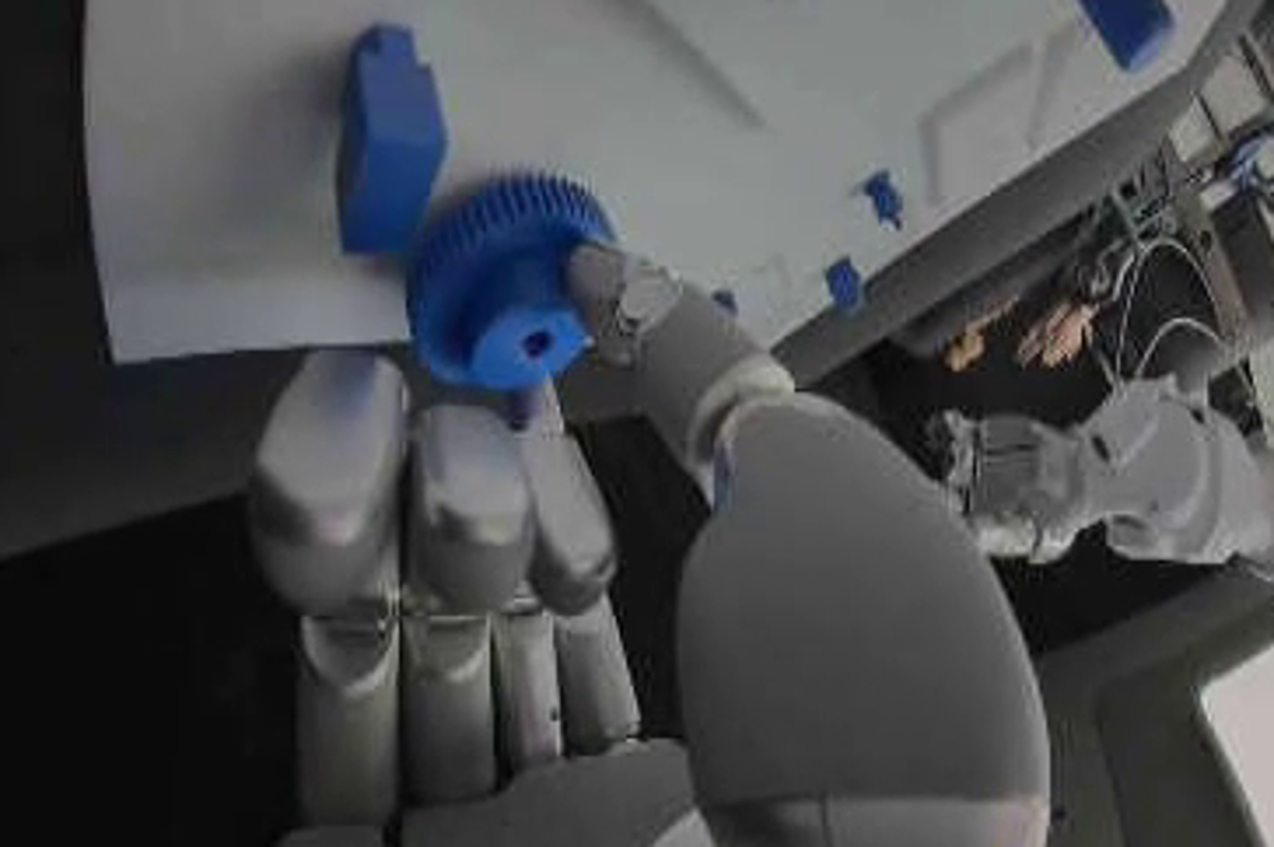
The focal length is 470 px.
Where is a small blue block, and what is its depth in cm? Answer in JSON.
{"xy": [390, 138], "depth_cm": 5.2}
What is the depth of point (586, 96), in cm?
9.2
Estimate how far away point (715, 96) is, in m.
0.106
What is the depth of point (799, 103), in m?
0.118
